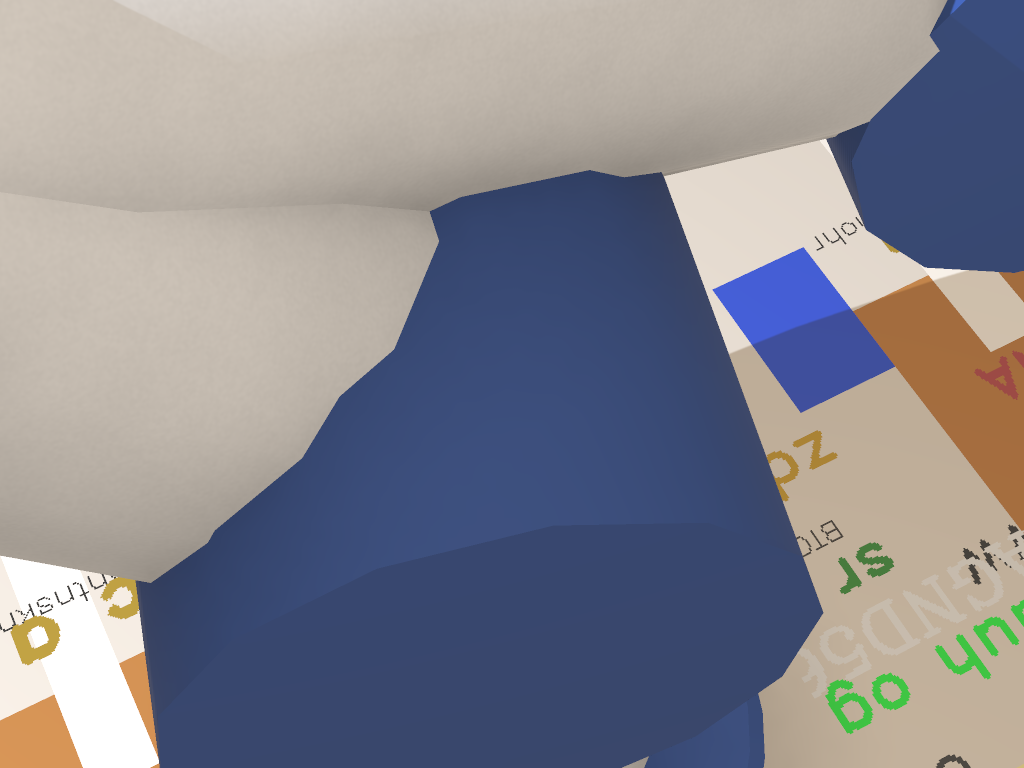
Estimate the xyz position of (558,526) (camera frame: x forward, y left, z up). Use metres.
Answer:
(0.227, -0.006, -0.019)

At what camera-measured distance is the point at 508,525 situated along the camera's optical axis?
8.93 inches

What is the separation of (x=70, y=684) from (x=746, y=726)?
0.636ft

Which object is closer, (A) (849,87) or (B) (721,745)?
(A) (849,87)

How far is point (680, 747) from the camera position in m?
0.433

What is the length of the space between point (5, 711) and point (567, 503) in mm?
309

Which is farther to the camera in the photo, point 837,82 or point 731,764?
point 731,764

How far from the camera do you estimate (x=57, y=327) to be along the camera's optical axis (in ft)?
0.689

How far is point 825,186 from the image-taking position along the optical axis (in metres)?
0.568

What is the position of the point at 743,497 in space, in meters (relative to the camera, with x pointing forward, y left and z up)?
(0.249, -0.034, -0.016)

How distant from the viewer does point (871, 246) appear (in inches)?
21.82

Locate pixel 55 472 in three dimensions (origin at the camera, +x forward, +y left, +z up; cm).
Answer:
(22.1, 5.9, -1.1)

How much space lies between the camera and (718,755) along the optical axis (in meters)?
0.432

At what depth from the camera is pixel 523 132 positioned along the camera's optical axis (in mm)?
249

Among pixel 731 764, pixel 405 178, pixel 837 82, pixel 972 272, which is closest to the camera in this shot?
pixel 405 178

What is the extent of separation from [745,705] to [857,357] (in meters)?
0.139

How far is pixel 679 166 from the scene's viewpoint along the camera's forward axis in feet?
0.955

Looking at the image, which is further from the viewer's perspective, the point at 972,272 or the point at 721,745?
the point at 972,272

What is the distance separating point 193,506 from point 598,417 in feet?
0.189

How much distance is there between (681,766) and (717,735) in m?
0.012

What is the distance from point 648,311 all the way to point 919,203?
0.101m

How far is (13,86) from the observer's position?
19.7 centimetres

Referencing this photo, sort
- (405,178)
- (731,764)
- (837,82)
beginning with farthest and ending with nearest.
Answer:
1. (731,764)
2. (837,82)
3. (405,178)
